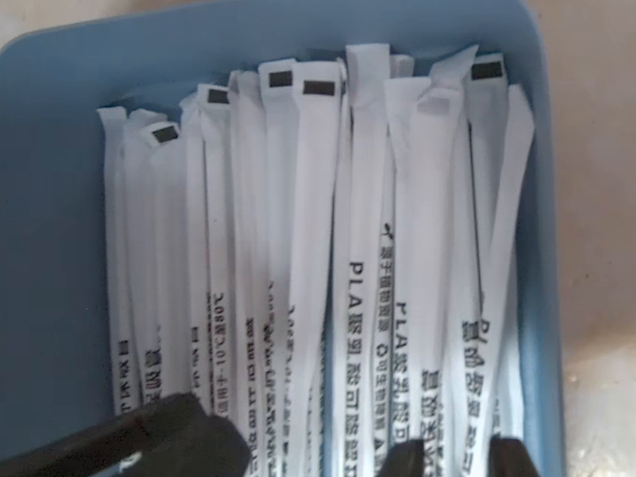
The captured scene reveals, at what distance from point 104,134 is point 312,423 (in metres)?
0.142

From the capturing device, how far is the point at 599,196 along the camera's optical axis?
0.459 feet

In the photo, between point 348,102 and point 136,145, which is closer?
point 348,102

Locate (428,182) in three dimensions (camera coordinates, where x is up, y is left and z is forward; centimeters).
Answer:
(1.7, -3.6, 15.3)

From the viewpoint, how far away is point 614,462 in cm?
14.1

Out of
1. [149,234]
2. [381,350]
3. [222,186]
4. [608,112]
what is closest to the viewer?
[608,112]

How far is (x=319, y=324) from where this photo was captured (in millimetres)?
178

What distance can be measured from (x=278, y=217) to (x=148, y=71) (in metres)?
0.076

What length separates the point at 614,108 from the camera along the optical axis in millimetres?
136

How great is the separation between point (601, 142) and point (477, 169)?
4.1 cm

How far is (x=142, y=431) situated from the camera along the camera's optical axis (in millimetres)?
159

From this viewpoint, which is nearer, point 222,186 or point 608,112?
point 608,112

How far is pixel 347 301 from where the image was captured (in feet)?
0.559

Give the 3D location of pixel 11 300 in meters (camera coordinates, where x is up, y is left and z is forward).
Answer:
(-0.019, 0.103, 0.209)

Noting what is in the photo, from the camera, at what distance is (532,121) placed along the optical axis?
13.9cm

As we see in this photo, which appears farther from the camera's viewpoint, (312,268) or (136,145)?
(136,145)

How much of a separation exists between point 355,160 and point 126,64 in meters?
0.096

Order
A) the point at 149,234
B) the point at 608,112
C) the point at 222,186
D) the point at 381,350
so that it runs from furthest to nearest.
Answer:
1. the point at 149,234
2. the point at 222,186
3. the point at 381,350
4. the point at 608,112

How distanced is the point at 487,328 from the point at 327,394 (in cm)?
6.3

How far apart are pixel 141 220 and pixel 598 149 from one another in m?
0.177

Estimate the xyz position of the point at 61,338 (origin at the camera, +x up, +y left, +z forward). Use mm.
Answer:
(-35, 93, 221)

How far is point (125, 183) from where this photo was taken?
8.85 inches

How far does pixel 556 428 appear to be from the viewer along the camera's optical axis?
13.9cm
